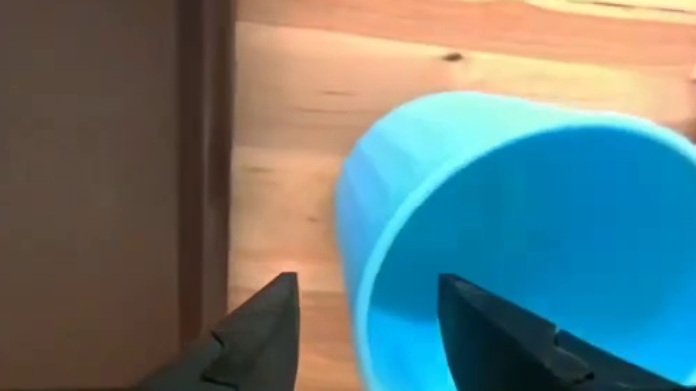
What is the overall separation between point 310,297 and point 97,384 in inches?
3.89

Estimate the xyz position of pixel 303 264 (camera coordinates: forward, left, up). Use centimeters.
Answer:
(18.5, 1.8, -2.8)

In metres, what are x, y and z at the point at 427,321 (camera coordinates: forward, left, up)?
(0.155, -0.027, -0.043)

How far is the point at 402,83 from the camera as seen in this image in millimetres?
169

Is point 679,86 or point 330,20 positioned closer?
point 330,20

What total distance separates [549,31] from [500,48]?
1.9 cm

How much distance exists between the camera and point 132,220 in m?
0.168

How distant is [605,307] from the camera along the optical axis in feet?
0.408

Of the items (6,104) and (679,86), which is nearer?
(6,104)

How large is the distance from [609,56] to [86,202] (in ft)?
0.663

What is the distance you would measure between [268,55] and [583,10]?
0.114 meters

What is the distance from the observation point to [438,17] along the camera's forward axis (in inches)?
6.45

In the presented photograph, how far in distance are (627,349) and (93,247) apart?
0.177 metres

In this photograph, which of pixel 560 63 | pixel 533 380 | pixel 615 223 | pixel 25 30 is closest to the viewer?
pixel 533 380

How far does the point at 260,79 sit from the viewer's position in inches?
6.39

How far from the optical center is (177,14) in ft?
0.491

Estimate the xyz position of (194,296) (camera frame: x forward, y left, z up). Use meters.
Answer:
(0.179, 0.062, -0.040)

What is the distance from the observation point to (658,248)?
0.365ft

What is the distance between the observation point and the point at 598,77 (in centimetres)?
17.7

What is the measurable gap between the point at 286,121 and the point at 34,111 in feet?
0.284

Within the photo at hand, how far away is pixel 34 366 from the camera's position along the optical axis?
0.593ft

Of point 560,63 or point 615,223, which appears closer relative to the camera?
point 615,223

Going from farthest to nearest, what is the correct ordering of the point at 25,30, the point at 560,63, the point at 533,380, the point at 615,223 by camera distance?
the point at 560,63, the point at 25,30, the point at 615,223, the point at 533,380
